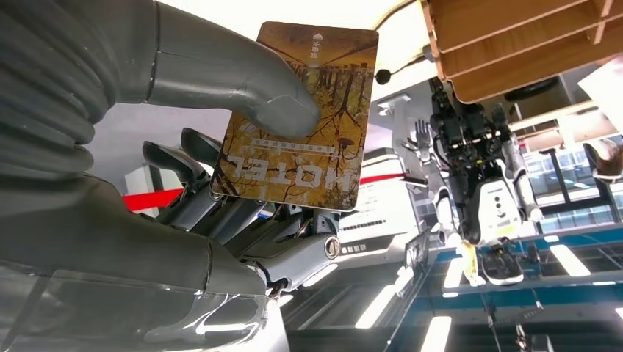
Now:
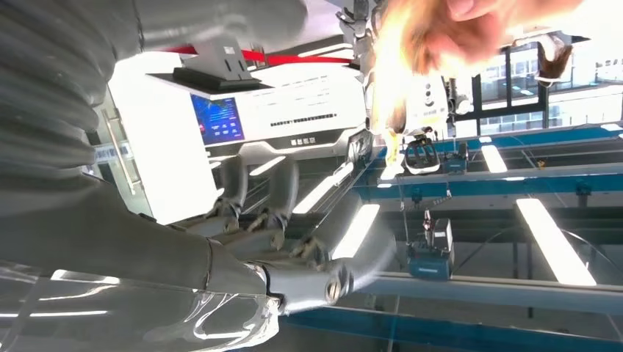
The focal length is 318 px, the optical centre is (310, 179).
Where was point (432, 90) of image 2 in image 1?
[501, 202]
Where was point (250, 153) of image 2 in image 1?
hidden
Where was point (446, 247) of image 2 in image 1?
out of view
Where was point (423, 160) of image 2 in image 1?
[504, 270]
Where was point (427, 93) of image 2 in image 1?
[498, 205]
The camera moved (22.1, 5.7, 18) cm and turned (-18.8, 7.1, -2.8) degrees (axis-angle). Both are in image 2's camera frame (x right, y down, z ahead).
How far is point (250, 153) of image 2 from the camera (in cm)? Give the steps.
In image 1: hidden, so can't triangulate
Depth: about 825.5 cm
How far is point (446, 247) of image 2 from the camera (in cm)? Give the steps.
In image 1: out of view, so can't triangulate
Depth: about 201.5 cm
